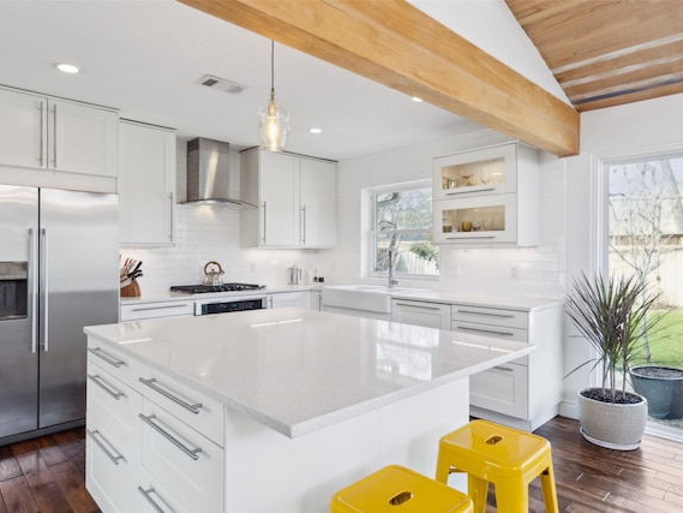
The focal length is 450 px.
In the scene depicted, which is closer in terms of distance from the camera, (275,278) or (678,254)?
(678,254)

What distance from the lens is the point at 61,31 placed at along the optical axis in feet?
7.59

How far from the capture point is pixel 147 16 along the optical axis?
2170 mm

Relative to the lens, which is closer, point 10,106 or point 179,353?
point 179,353

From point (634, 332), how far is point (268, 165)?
3607mm

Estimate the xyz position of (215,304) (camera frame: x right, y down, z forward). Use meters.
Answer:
(-1.13, 0.43, 4.07)

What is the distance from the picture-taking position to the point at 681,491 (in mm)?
2461

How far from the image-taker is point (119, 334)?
209cm

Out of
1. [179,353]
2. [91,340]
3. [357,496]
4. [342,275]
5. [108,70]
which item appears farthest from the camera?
[342,275]

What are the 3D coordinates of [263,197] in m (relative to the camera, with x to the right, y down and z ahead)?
(-0.83, -0.62, 4.78)

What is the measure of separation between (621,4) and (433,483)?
272cm

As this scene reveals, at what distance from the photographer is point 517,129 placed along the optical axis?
2818mm

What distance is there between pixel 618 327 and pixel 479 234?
121 cm

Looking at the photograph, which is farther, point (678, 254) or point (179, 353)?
point (678, 254)

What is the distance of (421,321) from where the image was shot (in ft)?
12.5

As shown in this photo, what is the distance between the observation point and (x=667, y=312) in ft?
10.6

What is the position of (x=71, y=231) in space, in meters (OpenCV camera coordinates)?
(-1.93, -0.18, 3.24)

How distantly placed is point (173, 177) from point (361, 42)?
2.80m

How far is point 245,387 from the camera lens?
50.6 inches

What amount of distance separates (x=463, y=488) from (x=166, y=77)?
2.90 metres

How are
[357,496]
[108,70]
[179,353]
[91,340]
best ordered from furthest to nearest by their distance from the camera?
1. [108,70]
2. [91,340]
3. [179,353]
4. [357,496]

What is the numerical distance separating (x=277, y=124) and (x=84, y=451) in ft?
8.17

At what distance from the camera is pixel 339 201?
18.1 feet
